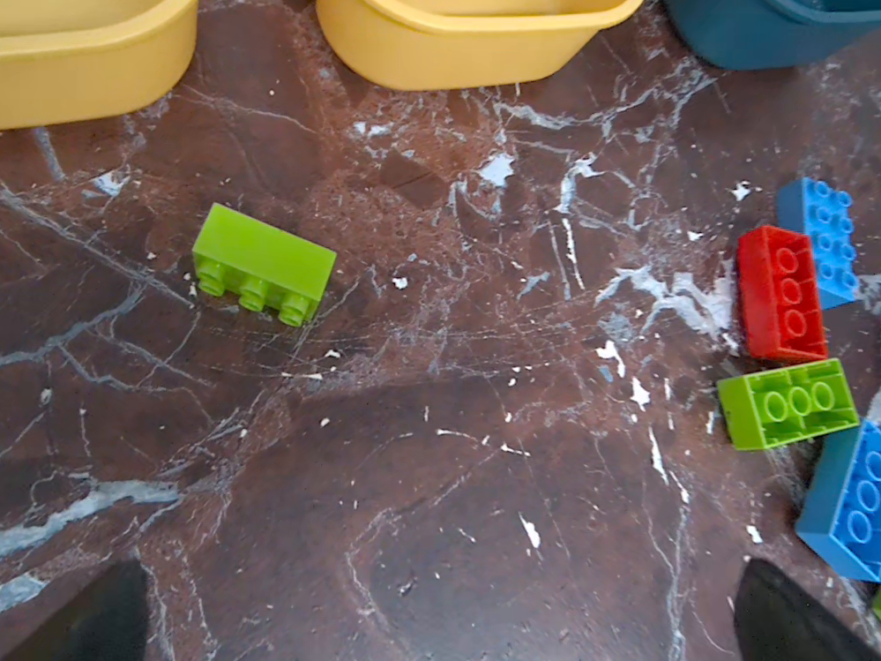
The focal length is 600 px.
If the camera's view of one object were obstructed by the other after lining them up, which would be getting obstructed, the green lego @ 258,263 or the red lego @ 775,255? The red lego
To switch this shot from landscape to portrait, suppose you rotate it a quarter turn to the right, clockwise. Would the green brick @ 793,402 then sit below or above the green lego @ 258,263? Below
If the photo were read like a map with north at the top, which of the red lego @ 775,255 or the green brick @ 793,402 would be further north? The red lego
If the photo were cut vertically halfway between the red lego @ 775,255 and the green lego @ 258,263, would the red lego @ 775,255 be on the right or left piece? Right
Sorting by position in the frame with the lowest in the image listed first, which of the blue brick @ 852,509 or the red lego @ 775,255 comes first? The blue brick
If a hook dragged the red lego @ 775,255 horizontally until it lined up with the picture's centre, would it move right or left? Left
